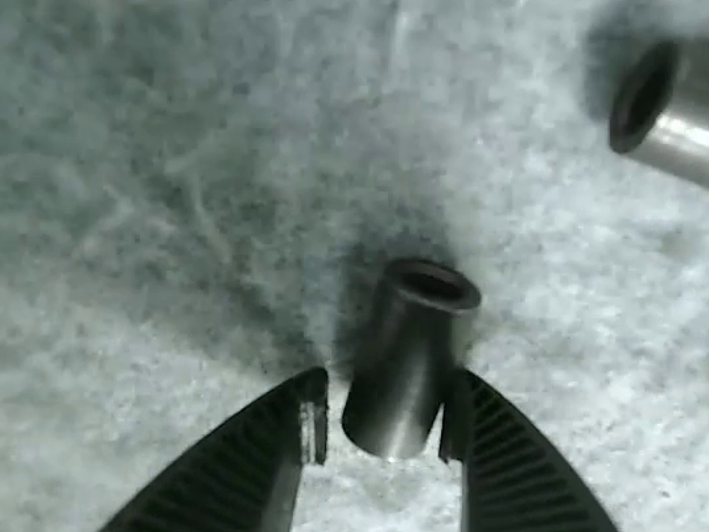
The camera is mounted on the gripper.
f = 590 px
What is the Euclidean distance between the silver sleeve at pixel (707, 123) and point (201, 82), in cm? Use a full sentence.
The direct distance between the silver sleeve at pixel (707, 123) and point (201, 82) works out to 7.7 cm.
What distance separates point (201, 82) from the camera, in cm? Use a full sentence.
From the viewpoint of this photo, point (201, 82) is 9.9 cm away.
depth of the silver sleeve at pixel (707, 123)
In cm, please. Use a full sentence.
The silver sleeve at pixel (707, 123) is at a depth of 8.4 cm.
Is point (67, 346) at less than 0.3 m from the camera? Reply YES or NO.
YES.
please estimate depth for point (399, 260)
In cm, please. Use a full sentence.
The depth of point (399, 260) is 11.0 cm.
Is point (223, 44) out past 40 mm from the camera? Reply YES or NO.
YES.
